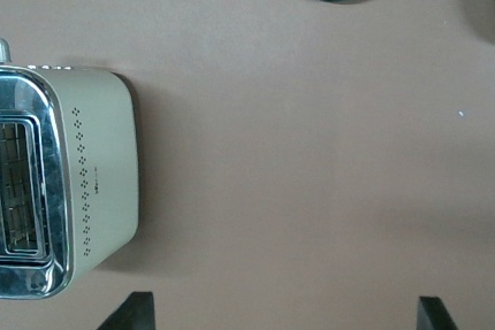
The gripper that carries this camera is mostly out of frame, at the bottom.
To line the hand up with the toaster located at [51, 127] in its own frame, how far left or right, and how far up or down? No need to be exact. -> Left by 0.26 meters, up by 0.06 meters.
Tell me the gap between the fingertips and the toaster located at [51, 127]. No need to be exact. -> Approx. 0.40 meters.
